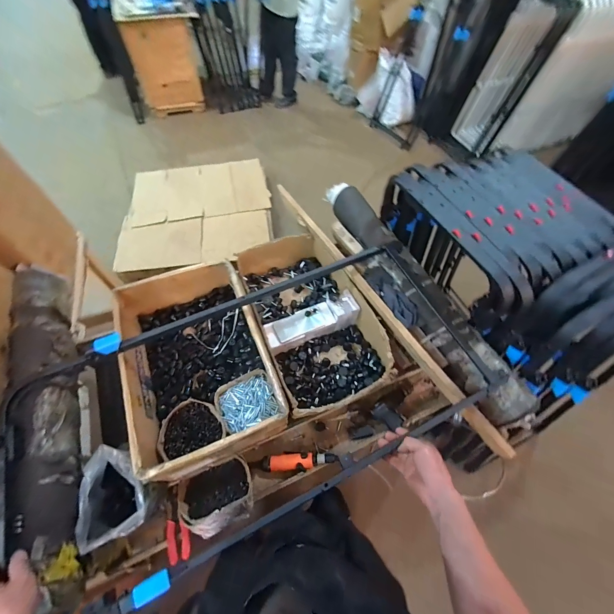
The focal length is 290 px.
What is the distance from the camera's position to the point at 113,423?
2.790ft

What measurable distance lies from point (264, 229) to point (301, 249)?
1016 millimetres

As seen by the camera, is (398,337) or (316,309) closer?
(398,337)

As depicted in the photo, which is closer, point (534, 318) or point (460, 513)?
point (460, 513)

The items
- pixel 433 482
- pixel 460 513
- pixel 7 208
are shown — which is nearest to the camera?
pixel 460 513

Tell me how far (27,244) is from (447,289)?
200.2 centimetres

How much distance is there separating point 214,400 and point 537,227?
39.05 inches

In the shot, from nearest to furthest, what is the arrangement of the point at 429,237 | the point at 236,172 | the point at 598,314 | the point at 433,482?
1. the point at 433,482
2. the point at 598,314
3. the point at 429,237
4. the point at 236,172

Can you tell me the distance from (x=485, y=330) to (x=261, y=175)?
75.40 inches

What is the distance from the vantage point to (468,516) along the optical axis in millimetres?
460

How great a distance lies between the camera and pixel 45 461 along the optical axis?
594 mm

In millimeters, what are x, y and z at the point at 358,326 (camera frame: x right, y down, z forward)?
(172, 66, 960)

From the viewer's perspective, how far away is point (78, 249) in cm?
110.6

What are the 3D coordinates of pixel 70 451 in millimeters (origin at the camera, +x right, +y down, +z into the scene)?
(-524, 319, 638)

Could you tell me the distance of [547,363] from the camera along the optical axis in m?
0.79

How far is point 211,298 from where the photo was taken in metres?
0.98

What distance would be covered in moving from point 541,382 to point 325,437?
58.4 centimetres

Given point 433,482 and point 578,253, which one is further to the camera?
point 578,253

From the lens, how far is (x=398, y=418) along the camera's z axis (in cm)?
83.7

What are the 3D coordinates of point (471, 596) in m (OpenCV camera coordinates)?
(0.224, 0.396, 0.394)

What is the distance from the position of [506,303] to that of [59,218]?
1.42 m

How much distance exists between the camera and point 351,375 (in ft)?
2.84

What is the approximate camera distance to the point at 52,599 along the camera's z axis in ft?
1.68
